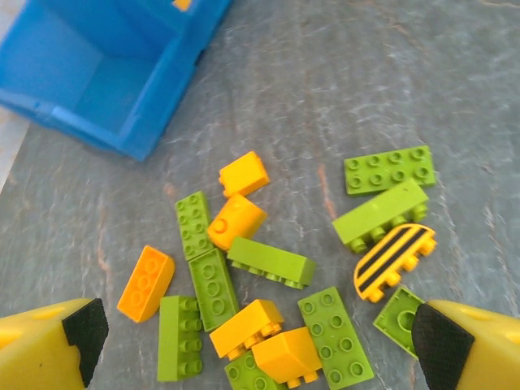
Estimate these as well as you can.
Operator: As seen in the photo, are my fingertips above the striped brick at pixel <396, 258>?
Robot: No.
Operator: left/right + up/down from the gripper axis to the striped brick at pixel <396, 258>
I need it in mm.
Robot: Right by 89 millimeters, down by 55 millimeters.
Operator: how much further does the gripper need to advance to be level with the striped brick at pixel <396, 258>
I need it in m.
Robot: Roughly 0.100 meters.
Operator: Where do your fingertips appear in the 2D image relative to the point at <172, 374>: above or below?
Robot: Above.
